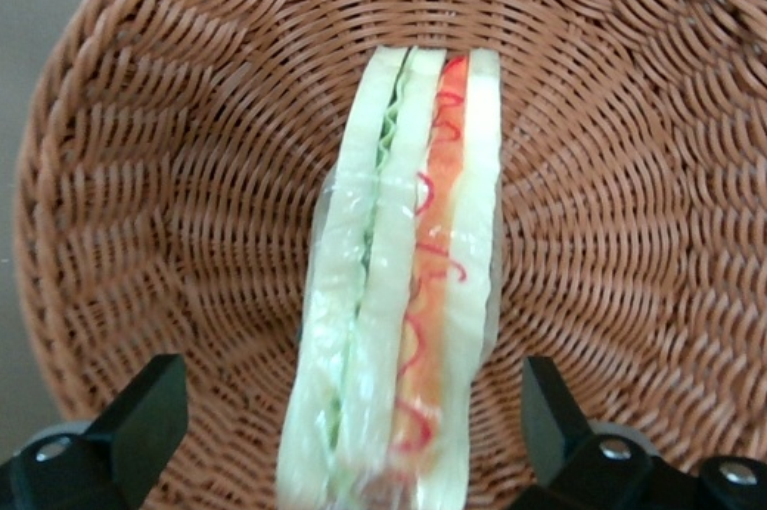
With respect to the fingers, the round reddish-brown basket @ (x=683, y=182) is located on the right.
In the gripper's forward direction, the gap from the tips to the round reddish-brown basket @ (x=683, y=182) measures 7.6 centimetres.
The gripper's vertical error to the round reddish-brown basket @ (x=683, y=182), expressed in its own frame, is 4.0 centimetres up.
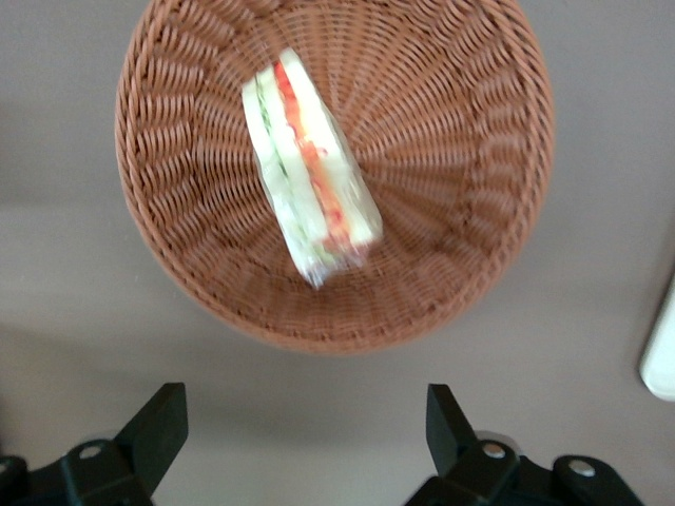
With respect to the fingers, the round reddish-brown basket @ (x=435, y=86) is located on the right.
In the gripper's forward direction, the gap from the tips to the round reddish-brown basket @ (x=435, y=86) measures 15.8 centimetres.
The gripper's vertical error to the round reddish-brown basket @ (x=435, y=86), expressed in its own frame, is 15.2 centimetres up.
